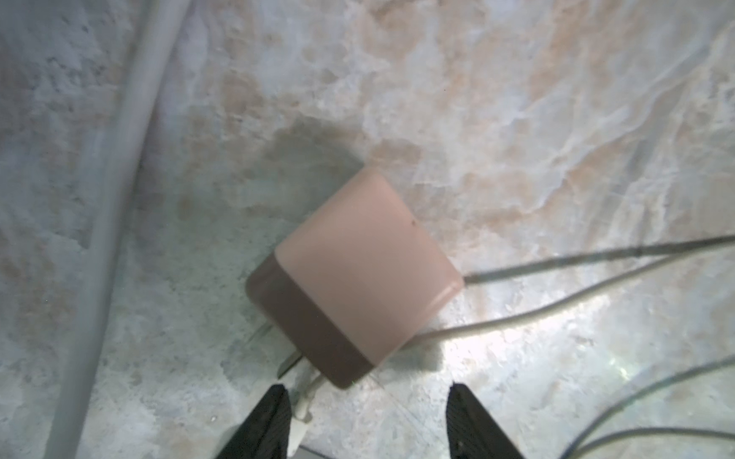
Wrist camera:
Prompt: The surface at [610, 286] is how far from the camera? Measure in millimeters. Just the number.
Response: 103

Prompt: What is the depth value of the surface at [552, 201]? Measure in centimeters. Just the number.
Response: 9.5

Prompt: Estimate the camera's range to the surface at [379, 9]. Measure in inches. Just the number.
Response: 3.3

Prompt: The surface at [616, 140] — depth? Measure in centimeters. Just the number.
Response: 9.1

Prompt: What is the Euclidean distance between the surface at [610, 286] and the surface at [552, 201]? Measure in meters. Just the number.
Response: 0.039

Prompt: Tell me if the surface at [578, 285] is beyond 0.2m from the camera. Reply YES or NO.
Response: NO.

